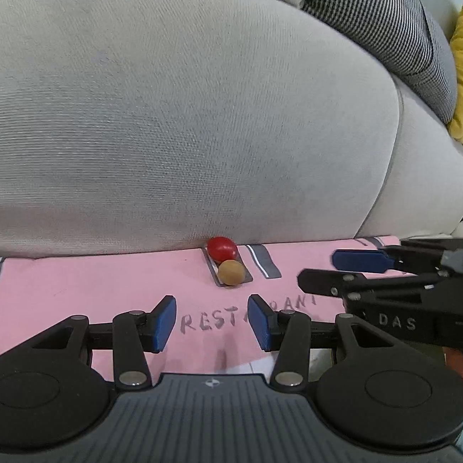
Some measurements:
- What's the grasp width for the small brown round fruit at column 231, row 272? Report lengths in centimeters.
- Looks like 3 centimeters.
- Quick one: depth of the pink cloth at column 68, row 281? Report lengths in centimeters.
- 23 centimeters.
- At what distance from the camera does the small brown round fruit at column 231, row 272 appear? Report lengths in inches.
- Somewhere near 11 inches.
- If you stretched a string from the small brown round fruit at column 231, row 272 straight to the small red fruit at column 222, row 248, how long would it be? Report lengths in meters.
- That's roughly 0.03 meters.
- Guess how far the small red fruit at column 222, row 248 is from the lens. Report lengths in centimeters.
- Around 28 centimeters.
